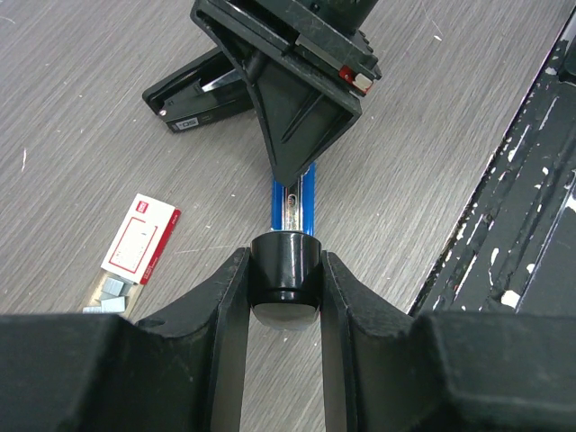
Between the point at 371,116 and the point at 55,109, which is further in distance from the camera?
the point at 55,109

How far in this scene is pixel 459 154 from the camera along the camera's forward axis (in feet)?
0.995

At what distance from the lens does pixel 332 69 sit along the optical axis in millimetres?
188

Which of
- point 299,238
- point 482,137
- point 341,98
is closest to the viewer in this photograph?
point 299,238

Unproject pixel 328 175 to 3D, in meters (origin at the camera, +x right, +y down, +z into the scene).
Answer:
(0.035, -0.036, 0.308)

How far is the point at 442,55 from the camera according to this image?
0.335 meters

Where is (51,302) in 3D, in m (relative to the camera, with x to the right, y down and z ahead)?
(-0.200, 0.072, 0.295)

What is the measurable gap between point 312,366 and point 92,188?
0.822 feet

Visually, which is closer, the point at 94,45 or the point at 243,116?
the point at 243,116

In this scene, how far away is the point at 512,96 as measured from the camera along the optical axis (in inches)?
12.42

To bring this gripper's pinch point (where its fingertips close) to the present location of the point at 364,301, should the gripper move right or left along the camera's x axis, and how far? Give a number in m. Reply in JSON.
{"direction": "right", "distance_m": 0.022}

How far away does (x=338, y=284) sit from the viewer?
104 mm

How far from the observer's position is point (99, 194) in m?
0.322

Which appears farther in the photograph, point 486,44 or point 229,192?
point 486,44

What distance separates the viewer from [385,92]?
328 mm

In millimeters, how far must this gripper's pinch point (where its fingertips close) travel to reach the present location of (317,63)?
107

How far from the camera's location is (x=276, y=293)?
0.405 ft

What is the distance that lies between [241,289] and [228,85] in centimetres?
24.5

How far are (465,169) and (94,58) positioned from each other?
38.6 centimetres

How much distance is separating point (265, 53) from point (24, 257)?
0.283 metres

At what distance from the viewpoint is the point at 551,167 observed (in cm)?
29.3

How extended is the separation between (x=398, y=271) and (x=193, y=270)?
16.6cm

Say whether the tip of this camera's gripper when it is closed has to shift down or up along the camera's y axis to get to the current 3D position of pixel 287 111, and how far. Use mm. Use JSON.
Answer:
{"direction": "up", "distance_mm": 80}

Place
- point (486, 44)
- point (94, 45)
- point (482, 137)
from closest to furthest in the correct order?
point (482, 137) < point (486, 44) < point (94, 45)

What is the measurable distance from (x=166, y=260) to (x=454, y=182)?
0.252 m

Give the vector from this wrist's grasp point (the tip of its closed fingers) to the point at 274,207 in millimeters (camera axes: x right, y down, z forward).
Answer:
(-8, -25, 128)

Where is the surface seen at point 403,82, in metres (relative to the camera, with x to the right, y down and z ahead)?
(0.109, -0.127, 0.330)
